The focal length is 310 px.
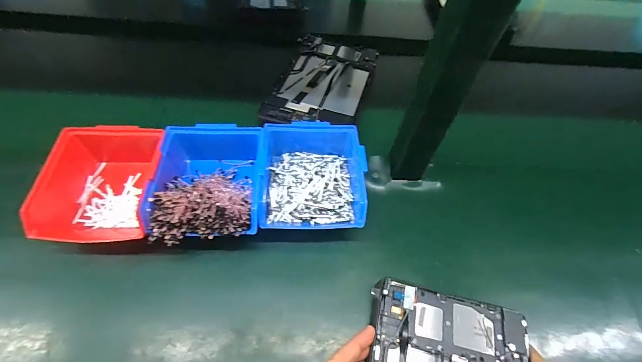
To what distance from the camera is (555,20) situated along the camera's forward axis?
1.690 meters

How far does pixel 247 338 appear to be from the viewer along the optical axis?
1.053 feet

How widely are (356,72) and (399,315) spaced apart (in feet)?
1.323

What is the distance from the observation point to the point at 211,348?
1.029 ft

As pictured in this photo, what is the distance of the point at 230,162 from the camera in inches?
17.18

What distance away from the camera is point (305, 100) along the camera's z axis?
506 millimetres

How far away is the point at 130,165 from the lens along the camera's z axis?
431 mm

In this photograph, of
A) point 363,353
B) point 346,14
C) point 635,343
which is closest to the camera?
point 363,353

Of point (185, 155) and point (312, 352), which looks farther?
point (185, 155)

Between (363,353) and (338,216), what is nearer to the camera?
(363,353)

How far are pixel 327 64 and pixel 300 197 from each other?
293 millimetres

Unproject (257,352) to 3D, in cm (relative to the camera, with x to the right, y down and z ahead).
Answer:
(-6.4, 17.2, 31.1)

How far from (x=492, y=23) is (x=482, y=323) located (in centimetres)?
28.5

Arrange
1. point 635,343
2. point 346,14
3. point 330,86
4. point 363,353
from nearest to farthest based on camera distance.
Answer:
point 363,353 < point 635,343 < point 330,86 < point 346,14

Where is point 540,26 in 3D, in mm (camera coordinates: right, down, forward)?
(1262, -886, 1779)

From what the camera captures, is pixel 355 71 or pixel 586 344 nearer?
pixel 586 344

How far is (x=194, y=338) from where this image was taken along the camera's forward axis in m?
0.317

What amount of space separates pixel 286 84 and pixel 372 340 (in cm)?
40.5

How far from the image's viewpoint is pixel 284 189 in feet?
1.304

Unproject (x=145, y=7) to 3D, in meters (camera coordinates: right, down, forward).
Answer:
(-0.672, -0.664, 1.182)

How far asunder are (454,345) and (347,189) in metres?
0.202

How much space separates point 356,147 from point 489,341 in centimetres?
25.1

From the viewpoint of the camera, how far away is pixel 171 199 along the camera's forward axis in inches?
13.49
